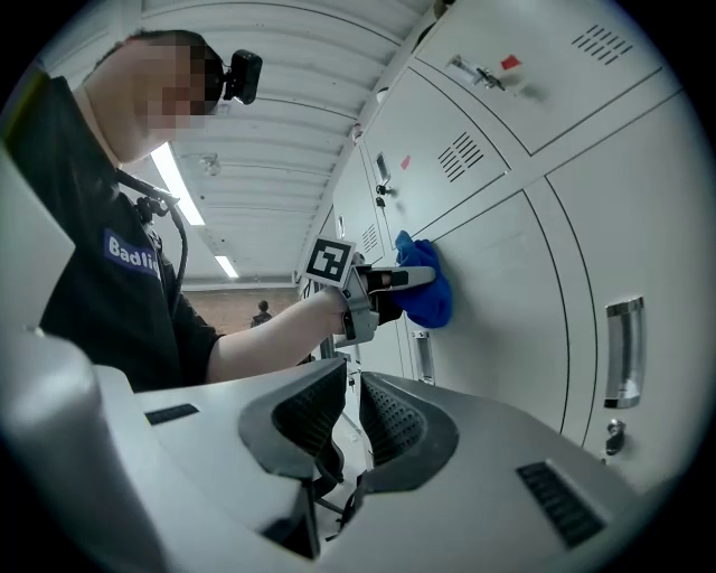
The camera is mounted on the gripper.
- distance from camera to the point at (405, 191)?
- About 1 ft.
- Give me the range from the camera to the point at (347, 142).
- About 5 ft.
- The point at (307, 195) is how far from the camera?
- About 7 ft.
- Please tell me the depth of the point at (228, 175) as seen from the camera.
- About 5 ft.
- Tell me the distance from the viewpoint to the point at (307, 215).
- About 8 ft.
- Estimate, in the real 3D scene, the distance from the point at (347, 142) to the point at (307, 215).
- About 4 ft.
- Could you work out the distance between the point at (434, 146) and the point at (307, 195)?
- About 7 ft.
- Quick check: how far is the point at (228, 175) from the point at (363, 168)?
- About 6 ft.
